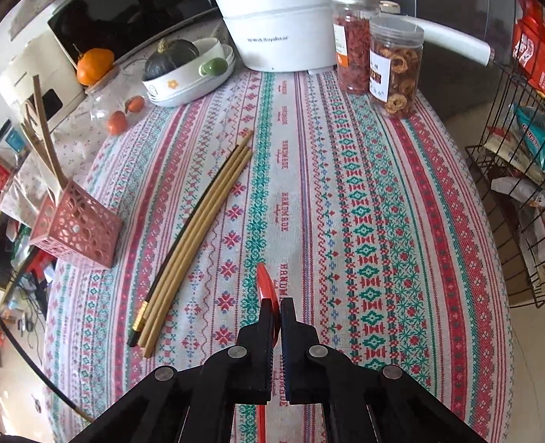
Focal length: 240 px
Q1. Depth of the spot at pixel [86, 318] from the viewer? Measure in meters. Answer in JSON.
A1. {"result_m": 0.209}

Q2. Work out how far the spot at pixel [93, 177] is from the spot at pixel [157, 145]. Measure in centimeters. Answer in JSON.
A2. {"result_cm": 15.4}

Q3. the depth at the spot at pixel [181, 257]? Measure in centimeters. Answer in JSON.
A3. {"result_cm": 20.7}

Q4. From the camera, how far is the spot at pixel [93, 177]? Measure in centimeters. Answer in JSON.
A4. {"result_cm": 33.7}

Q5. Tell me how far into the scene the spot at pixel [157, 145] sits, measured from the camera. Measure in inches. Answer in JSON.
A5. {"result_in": 12.5}

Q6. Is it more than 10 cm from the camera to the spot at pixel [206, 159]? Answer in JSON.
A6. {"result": true}

